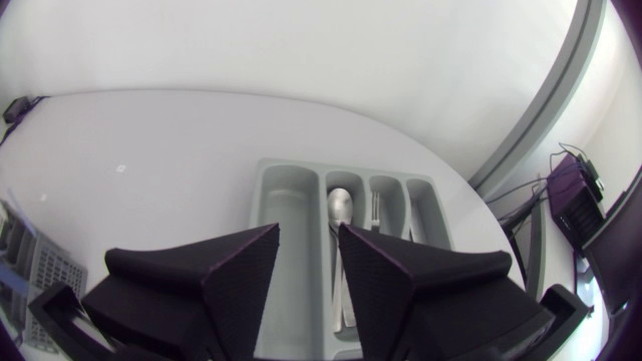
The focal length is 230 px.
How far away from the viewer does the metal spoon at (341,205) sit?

about 32.4 cm

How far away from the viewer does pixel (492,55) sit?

about 41.3 cm

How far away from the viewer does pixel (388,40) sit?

about 43.0 cm

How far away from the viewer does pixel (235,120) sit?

about 43.8 cm

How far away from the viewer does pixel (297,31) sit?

about 42.0 cm

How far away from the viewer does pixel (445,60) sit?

about 45.1 cm

